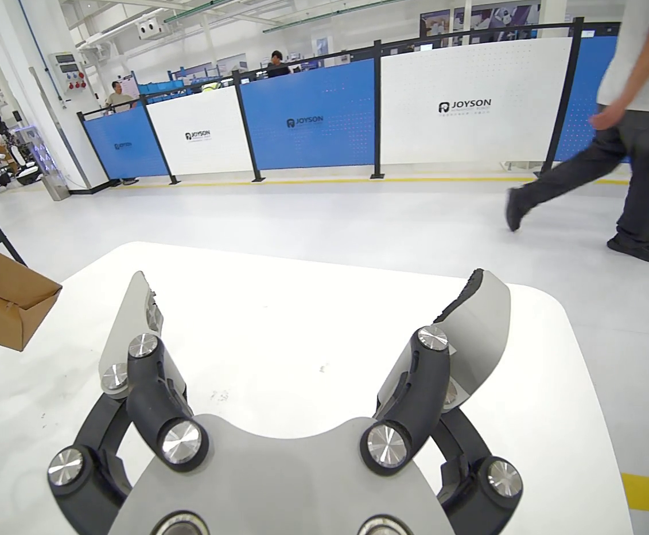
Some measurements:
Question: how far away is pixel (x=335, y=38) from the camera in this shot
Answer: It's about 396cm away.

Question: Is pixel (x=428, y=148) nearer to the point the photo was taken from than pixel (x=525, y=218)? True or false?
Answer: false

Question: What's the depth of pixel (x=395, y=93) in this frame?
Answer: That's 236cm.

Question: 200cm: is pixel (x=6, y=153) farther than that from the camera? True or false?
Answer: true

